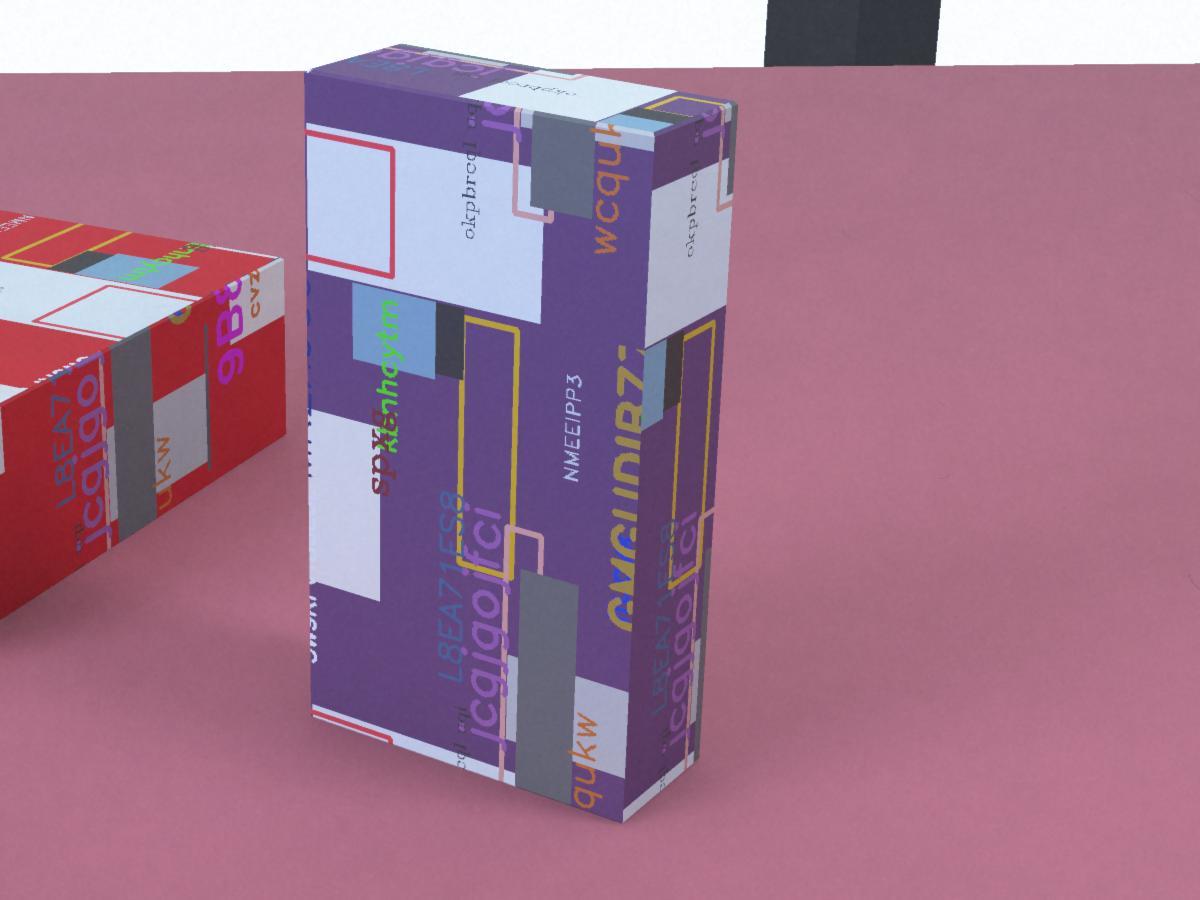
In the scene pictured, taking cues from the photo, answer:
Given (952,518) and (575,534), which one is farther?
(952,518)

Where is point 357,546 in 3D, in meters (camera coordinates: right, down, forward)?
(-0.060, 0.024, 0.576)

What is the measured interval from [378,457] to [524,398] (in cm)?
4.8

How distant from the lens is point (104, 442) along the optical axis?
2.229 ft

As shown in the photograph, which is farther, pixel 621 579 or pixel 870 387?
pixel 870 387

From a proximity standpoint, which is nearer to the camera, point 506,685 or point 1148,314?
point 506,685

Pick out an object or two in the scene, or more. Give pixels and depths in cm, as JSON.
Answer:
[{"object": "box", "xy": [514, 414], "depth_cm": 53.8}]

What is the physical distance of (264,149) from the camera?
1.121m

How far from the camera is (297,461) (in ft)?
2.500

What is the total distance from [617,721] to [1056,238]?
1.779 ft

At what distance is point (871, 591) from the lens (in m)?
0.686

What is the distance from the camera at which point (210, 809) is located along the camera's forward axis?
55.9 centimetres

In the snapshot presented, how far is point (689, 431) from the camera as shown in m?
0.543

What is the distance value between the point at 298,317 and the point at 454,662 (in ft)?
1.144

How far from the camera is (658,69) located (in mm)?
1311

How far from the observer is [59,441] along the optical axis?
2.159ft

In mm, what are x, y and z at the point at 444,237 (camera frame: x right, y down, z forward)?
(-35, -48, 533)
